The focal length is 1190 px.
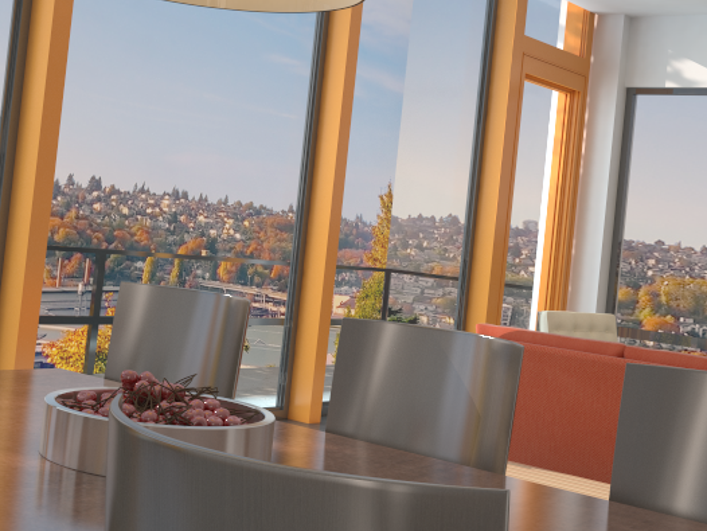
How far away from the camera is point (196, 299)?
3.22 meters

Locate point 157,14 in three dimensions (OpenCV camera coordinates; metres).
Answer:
(-1.03, -1.32, 6.16)

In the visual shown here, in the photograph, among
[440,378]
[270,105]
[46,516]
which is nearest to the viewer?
[46,516]

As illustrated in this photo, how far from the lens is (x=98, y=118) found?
5.92 meters

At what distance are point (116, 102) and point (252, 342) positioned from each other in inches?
68.8

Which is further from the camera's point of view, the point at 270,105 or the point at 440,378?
the point at 270,105

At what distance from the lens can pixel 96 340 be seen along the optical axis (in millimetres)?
6059

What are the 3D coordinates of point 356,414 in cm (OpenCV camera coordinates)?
(1, 34, 277)

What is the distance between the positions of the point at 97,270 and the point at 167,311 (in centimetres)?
289

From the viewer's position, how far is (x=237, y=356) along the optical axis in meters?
3.01

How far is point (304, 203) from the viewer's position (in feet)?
23.7

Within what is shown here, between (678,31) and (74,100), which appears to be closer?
(74,100)

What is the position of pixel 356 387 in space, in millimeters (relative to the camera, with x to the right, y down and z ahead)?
(7, 281, 2777)

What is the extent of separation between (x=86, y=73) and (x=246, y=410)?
12.9 ft

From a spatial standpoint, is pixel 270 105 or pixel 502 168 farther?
pixel 502 168

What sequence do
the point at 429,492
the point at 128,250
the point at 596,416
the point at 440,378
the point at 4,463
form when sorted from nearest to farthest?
the point at 429,492
the point at 4,463
the point at 440,378
the point at 596,416
the point at 128,250

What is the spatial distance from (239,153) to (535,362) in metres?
2.68

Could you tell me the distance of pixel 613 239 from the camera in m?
9.79

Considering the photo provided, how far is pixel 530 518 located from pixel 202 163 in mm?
4711

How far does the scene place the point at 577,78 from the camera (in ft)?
31.4

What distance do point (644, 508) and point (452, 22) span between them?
6.43 metres

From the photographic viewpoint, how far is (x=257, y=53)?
6802mm

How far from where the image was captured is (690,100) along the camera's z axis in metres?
9.48
